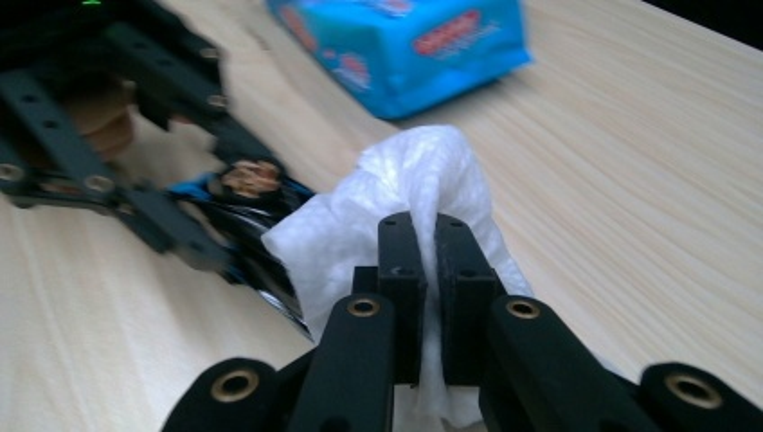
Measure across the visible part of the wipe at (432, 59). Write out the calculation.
Physical size ≈ 14.7 cm
Endpoints: (315, 59), (528, 59)
Apparent size = 528 - 315 = 213 px
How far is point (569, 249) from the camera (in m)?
0.20
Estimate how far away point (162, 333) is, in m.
0.17
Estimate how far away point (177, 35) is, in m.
0.15
